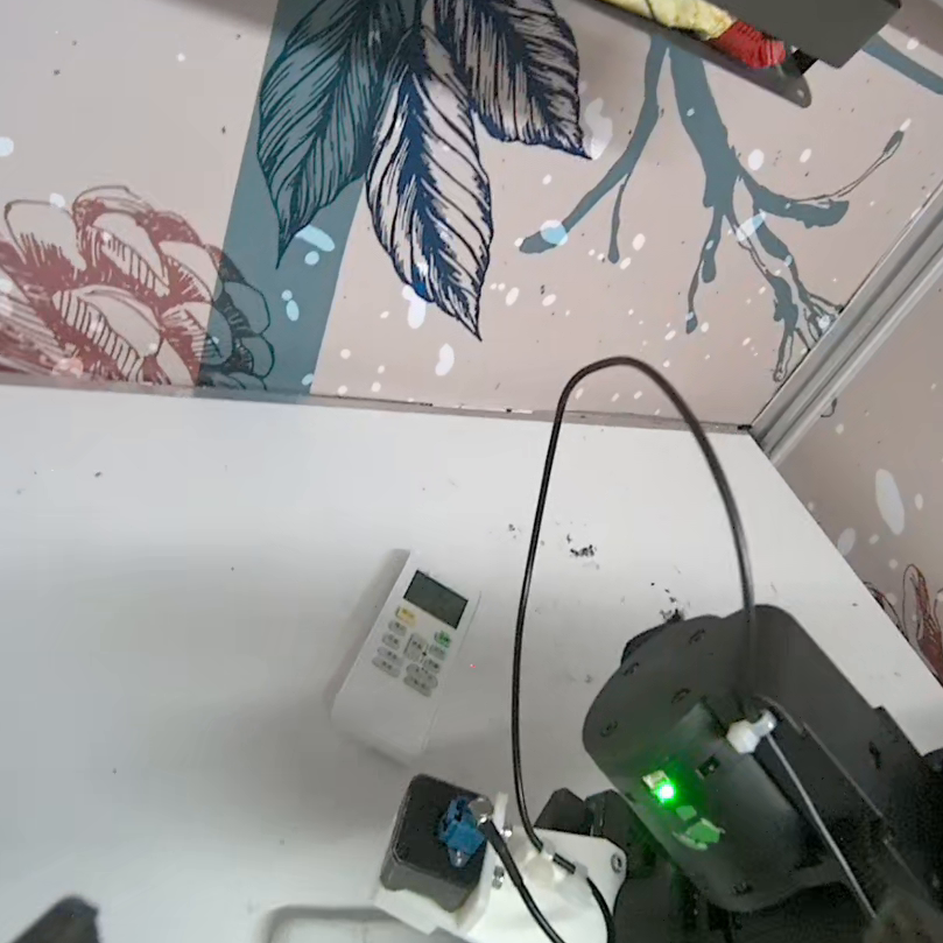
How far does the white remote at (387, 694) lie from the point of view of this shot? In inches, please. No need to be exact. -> 17 in
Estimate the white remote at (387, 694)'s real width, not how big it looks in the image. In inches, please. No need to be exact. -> 2 in
